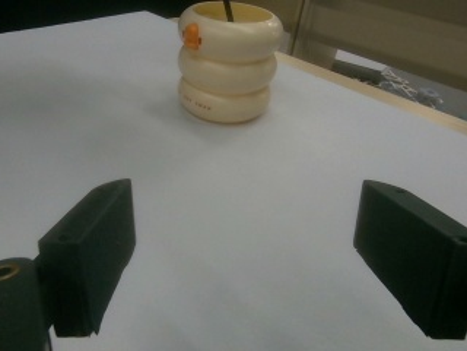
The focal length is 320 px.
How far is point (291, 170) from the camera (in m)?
0.283
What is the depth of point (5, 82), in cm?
35.8
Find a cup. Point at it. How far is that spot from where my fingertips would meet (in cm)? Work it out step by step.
Where the fingertips would meet: pixel (240, 194), depth ≈ 11.2 cm
Cup: pixel (225, 59), depth ≈ 28.3 cm
Forward = object depth − fingertip depth = 28.3 − 11.2 = 17.1 cm
Right of the fingertips ≈ 0.0 cm
Down from the fingertips ≈ -11.0 cm
Distance = √(forward² + right² + down²) = √(17.1² + 0.0² + (-11.0)²) = 20.3 cm
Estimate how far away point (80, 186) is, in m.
0.247
